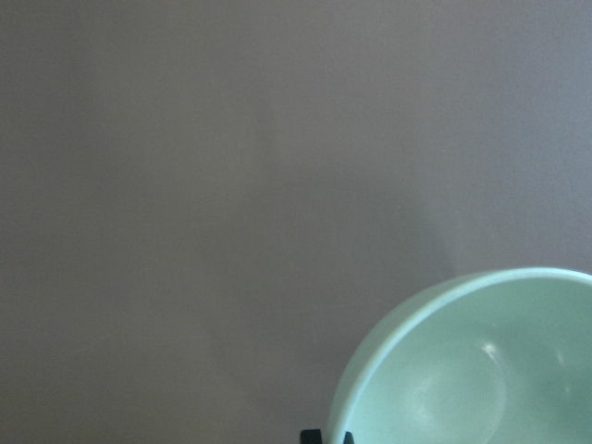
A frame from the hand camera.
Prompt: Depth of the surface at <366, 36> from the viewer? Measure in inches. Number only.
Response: 9.0

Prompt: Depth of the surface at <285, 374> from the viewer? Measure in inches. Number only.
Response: 8.9

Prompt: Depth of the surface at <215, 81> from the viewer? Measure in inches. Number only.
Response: 8.7

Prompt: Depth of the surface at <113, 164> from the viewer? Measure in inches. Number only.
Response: 8.6

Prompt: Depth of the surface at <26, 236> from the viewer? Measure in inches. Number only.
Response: 8.4

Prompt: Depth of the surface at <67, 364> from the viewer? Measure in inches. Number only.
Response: 8.5

